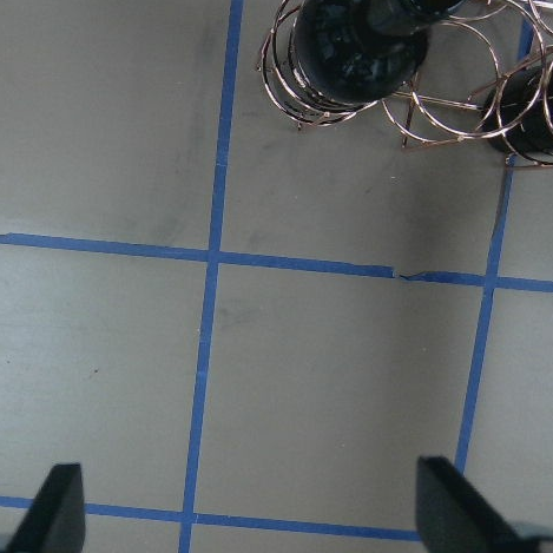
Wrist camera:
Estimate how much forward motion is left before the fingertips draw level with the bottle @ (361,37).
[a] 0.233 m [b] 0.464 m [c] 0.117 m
c
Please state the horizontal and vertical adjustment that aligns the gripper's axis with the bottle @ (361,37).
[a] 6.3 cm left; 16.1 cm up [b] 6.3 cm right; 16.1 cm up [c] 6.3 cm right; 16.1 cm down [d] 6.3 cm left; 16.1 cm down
b
